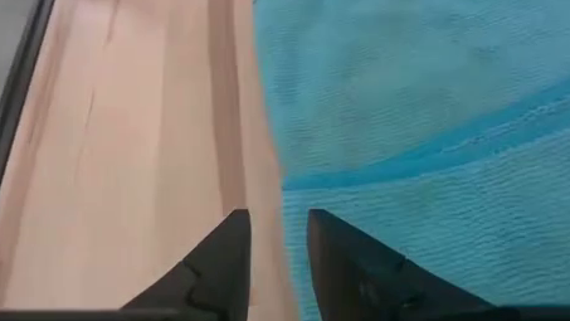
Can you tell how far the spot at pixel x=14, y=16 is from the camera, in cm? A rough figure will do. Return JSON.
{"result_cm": 31}
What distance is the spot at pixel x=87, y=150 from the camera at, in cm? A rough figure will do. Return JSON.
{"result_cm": 21}
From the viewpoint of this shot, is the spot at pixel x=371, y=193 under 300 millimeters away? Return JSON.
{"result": true}
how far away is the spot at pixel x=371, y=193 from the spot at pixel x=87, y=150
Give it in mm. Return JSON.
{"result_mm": 149}
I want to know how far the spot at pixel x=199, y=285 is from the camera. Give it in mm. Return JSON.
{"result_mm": 63}
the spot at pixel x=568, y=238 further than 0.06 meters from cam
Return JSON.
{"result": true}
